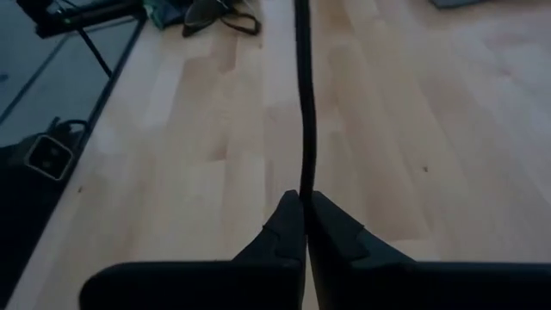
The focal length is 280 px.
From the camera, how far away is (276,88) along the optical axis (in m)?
0.35

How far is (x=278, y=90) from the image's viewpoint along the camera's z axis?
0.35 m

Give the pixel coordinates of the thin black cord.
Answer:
[303,102]

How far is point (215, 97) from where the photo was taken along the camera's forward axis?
1.223 feet

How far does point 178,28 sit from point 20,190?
359 millimetres

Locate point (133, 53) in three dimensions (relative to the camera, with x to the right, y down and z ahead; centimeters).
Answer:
(-26.0, -18.5, 50.2)

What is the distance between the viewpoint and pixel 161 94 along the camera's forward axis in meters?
0.41

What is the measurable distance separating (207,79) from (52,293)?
297mm

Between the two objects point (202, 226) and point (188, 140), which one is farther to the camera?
point (188, 140)

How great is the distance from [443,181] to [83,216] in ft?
1.18

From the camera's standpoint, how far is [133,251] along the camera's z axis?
26.1 cm

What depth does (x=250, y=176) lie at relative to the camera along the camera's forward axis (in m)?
0.28

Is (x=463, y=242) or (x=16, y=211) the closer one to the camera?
(x=463, y=242)

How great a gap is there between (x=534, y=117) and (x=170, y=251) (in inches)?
13.80

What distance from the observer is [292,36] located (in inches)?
16.43

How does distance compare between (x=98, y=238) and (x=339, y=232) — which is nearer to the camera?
(x=339, y=232)

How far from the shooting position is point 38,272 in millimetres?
271

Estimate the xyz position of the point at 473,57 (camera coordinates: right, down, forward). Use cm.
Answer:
(21.9, -11.1, 31.1)
